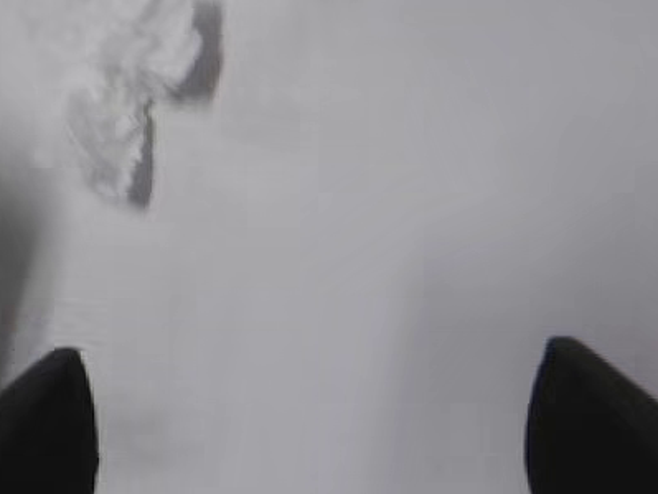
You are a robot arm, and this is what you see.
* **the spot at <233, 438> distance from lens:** 343 millimetres
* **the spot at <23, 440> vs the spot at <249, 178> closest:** the spot at <23, 440>
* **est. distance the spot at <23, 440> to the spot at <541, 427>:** 68 millimetres
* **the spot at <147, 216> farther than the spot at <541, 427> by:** 223 millimetres
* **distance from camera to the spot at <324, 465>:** 343 millimetres
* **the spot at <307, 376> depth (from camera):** 340 millimetres
